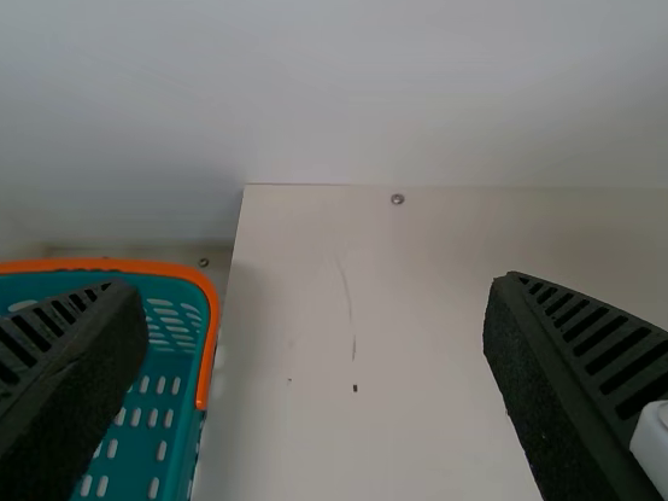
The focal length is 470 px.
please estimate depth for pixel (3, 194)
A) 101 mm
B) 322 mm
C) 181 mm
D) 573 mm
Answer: D
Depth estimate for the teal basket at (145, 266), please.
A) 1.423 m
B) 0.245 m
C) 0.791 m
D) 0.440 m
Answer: D
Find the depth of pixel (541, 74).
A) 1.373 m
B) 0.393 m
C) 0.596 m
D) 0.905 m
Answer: B
